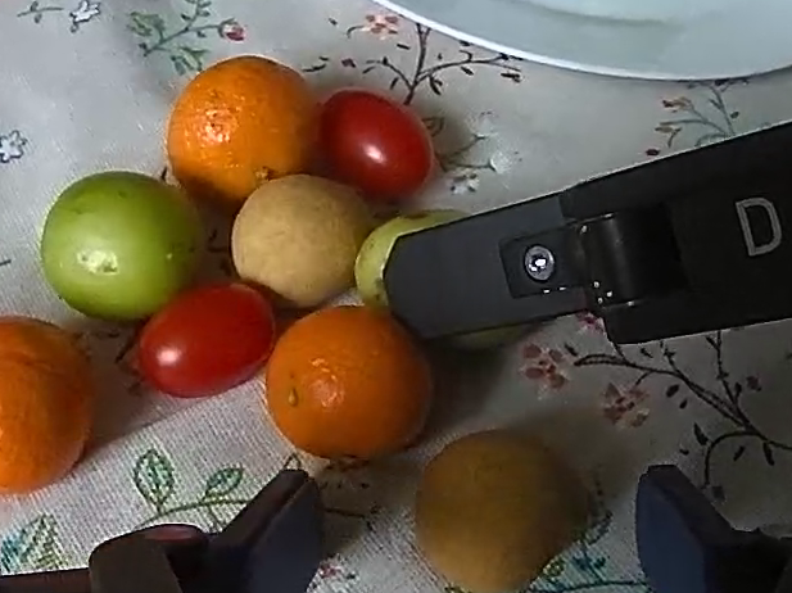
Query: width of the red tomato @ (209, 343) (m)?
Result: The red tomato @ (209, 343) measures 0.020 m across.
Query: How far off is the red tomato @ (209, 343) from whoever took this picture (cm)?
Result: The camera sees the red tomato @ (209, 343) at a depth of 17.1 cm.
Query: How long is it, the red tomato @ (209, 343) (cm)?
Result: At full length, the red tomato @ (209, 343) measures close to 2.8 cm.
